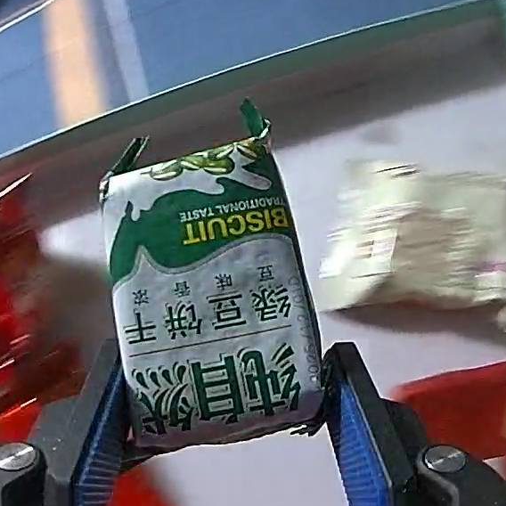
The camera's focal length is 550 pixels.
In the camera image, the pale packet located at (427, 250) is absent from which side of the green-and-white biscuit pack located at (213, 295): right or left?
a) right
b) left
Answer: b
If this shot were printed on clear film and looked at from the front, would the pale packet located at (427, 250) appear on the left or right of the green-and-white biscuit pack located at (213, 295)?
a) left
b) right
Answer: b
Suppose a depth sensor's output is colored so far things are bright and near things are dark. Which of the green-and-white biscuit pack located at (213, 295) or the pale packet located at (427, 250) shows up darker?
a) the pale packet
b) the green-and-white biscuit pack
Answer: b
Moving straight from the camera at a steady speed, which of the green-and-white biscuit pack located at (213, 295) or the pale packet located at (427, 250) would be reached later?
a) the pale packet
b) the green-and-white biscuit pack
Answer: a
